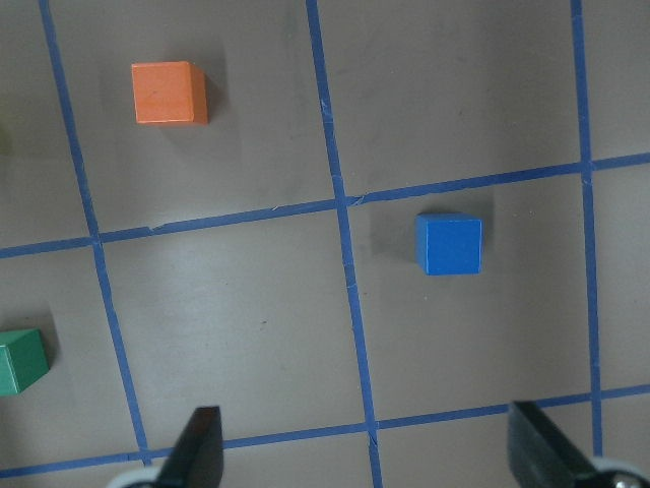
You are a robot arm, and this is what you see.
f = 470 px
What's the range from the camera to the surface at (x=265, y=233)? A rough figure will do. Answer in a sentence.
That's 18 inches.
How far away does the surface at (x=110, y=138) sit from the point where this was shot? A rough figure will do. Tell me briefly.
Looks like 18 inches.
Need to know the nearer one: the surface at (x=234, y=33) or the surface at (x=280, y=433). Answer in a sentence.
The surface at (x=234, y=33) is closer to the camera.
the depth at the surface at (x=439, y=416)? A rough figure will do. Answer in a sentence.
Its depth is about 20 inches.
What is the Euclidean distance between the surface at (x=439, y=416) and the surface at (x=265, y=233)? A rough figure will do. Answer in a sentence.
My estimate is 10 inches.
